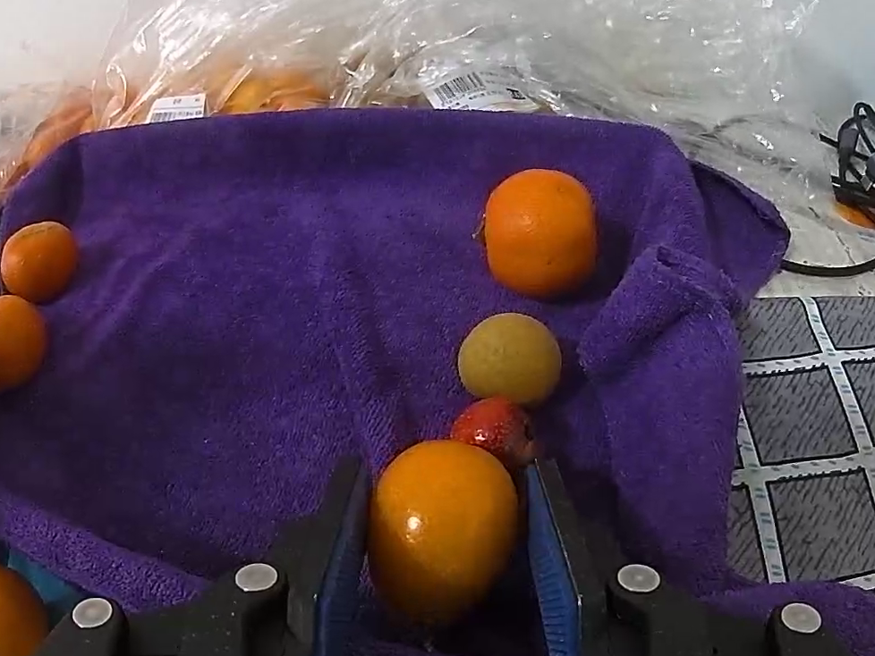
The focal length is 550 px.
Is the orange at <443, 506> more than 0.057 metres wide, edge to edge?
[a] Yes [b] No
b
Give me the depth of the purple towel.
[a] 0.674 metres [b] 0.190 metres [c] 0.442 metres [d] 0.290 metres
b
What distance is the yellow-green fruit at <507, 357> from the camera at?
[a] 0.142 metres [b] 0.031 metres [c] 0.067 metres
a
